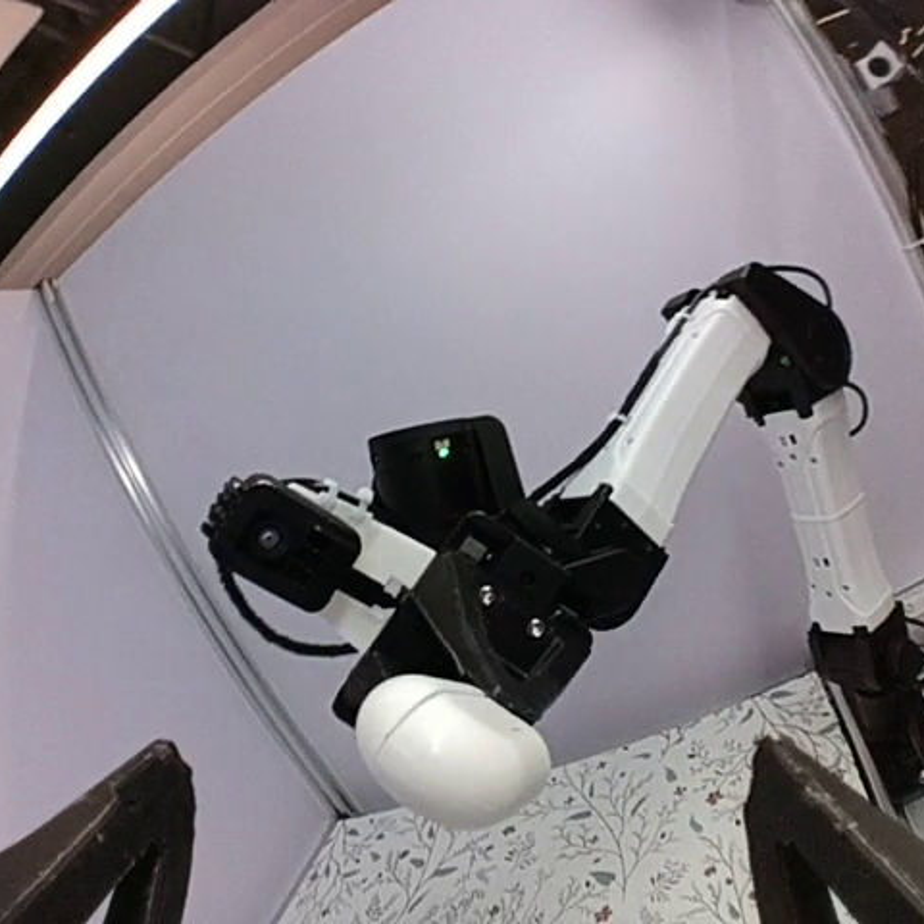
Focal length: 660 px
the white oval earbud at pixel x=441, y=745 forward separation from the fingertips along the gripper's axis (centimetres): 2
